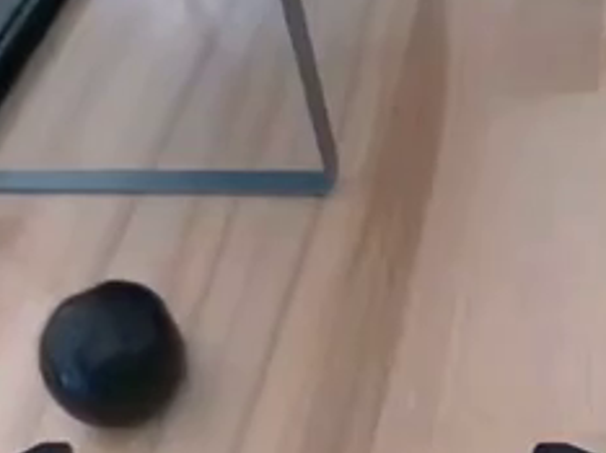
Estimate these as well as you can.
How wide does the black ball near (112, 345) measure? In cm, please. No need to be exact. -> roughly 5 centimeters
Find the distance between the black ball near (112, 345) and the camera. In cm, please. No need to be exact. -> It's about 31 centimeters away.
